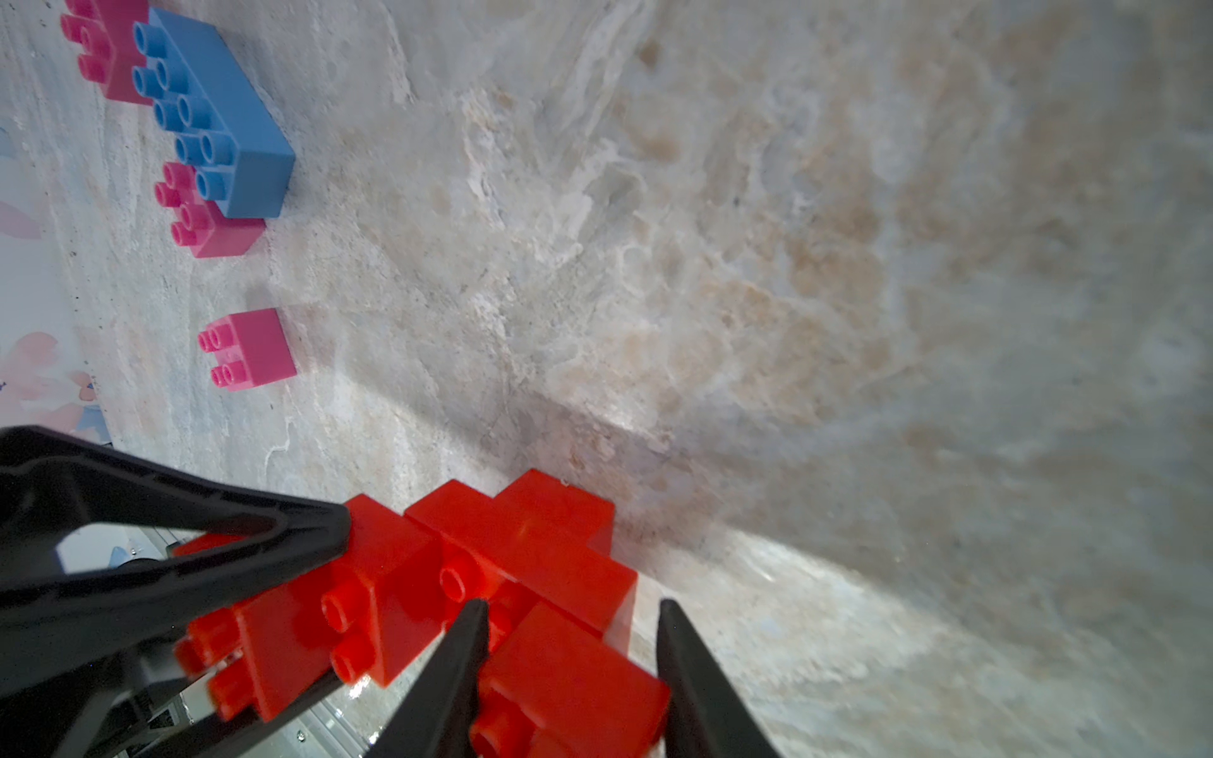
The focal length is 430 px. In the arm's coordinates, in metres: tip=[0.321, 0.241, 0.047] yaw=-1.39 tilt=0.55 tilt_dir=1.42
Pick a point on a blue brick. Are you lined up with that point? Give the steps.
Blue brick: at (216, 118)
Where the gripper would land: (584, 622)
Offset right in the image ≈ -0.155 m
Offset up in the image ≈ 0.114 m
Image right, in the arm's axes = (cos(yaw), sin(yaw)) = (cos(-1.39), sin(-1.39)) = (0.180, -0.984)
Image up, in the arm's axes = (-sin(yaw), cos(yaw)) = (0.984, 0.180)
Move = offset right · image right + offset up · image up = -0.155 · (0.180, -0.984) + 0.114 · (0.984, 0.180) = (0.084, 0.173) m
New position = tip + move = (0.321, 0.241) + (0.084, 0.173) = (0.405, 0.414) m
Length of the move = √(0.084² + 0.173²) = 0.192 m
Lined up (within 0.02 m)? 0.192 ≥ 0.02, so no
